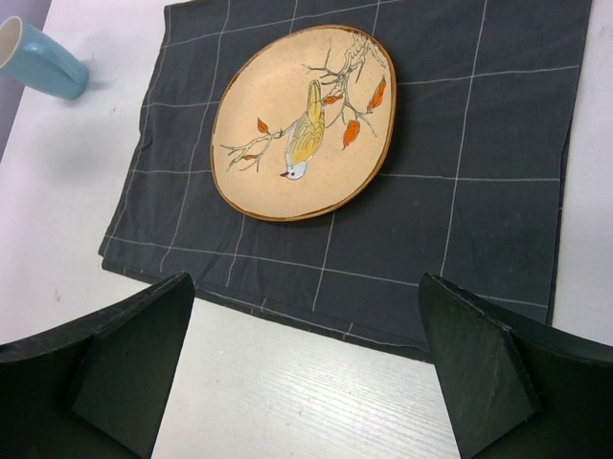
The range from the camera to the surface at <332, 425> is 0.30m.
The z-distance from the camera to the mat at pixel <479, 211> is 0.29m.
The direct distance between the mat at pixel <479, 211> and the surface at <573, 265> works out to 0.07m.
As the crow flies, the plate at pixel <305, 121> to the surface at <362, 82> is 0.06m.
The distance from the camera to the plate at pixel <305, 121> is 0.37m.
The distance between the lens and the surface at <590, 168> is 0.26m.
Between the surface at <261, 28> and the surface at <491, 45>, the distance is 0.25m.
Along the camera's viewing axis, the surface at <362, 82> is 0.35m out.
